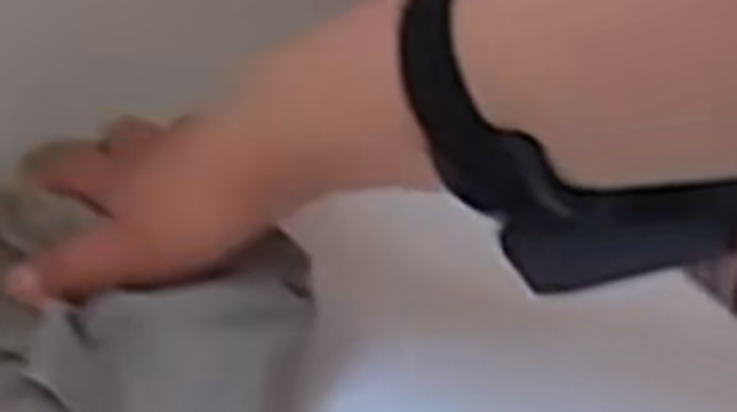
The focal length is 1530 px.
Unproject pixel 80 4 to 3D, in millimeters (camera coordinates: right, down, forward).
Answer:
(-150, -105, 797)

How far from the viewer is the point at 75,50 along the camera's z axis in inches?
32.08

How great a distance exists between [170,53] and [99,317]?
1.174ft

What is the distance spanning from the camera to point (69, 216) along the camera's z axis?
51.3 centimetres

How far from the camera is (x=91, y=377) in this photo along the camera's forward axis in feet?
1.521

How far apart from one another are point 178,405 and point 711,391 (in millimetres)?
180

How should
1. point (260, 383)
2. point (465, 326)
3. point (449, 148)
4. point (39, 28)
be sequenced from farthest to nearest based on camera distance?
point (39, 28)
point (465, 326)
point (260, 383)
point (449, 148)

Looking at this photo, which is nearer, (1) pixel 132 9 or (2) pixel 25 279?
(2) pixel 25 279

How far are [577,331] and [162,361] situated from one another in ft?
0.472

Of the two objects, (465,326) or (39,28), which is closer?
(465,326)

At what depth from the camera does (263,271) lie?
486 millimetres

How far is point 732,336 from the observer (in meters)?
0.511

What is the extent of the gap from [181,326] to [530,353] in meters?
0.123

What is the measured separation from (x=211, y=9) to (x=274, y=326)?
368 millimetres

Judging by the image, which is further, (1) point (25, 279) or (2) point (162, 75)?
(2) point (162, 75)

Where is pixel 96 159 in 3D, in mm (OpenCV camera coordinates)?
(-95, -16, 537)

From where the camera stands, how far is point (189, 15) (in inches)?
31.93

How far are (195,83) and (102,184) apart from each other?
1.057 ft

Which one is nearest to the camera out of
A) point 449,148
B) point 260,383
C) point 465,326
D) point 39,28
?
point 449,148

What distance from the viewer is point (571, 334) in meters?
0.518

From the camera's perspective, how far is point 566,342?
1.702 ft

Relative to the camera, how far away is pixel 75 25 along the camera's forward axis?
80.5 cm

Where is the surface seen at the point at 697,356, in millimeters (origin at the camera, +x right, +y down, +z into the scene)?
(110, 50, 513)
